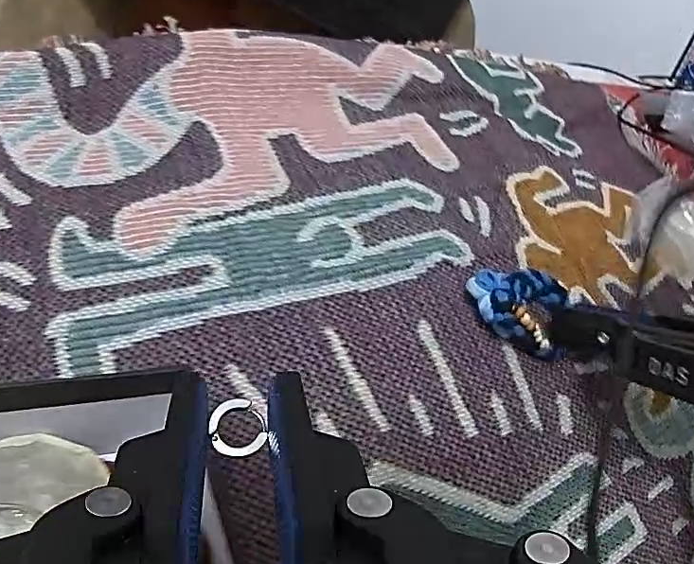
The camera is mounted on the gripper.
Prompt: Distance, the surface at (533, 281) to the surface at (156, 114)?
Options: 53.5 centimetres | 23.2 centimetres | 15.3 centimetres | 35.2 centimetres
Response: 23.2 centimetres

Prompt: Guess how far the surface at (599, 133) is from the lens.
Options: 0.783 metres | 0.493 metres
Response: 0.493 metres

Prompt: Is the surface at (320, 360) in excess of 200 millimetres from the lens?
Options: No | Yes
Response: Yes

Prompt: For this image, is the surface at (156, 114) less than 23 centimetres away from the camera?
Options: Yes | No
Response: No

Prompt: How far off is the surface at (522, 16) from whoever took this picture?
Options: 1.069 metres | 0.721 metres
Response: 1.069 metres

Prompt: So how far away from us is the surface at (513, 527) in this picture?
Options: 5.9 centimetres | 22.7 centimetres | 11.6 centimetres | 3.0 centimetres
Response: 22.7 centimetres

